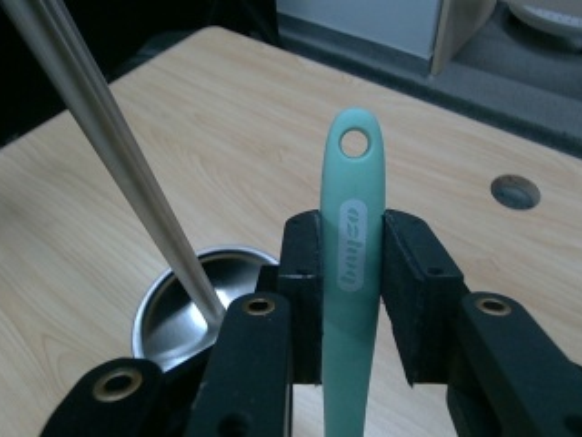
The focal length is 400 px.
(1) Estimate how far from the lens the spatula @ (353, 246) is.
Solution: About 10.1 cm.
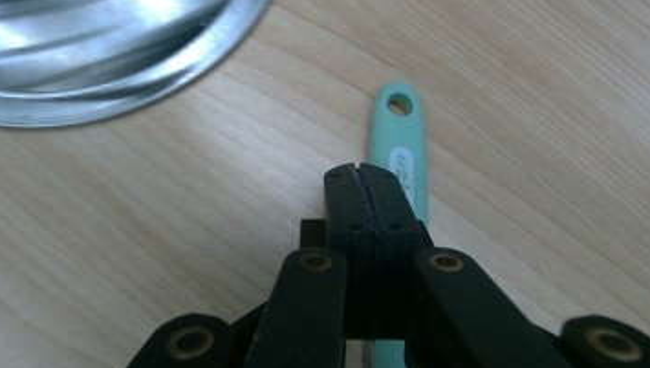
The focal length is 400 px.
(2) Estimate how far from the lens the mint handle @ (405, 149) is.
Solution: About 12.1 cm.
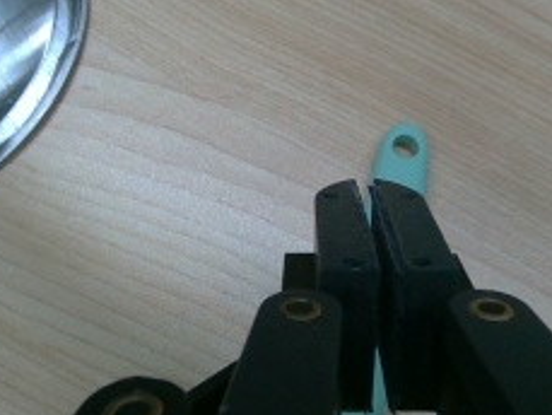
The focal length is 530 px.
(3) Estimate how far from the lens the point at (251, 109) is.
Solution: About 16.7 cm.
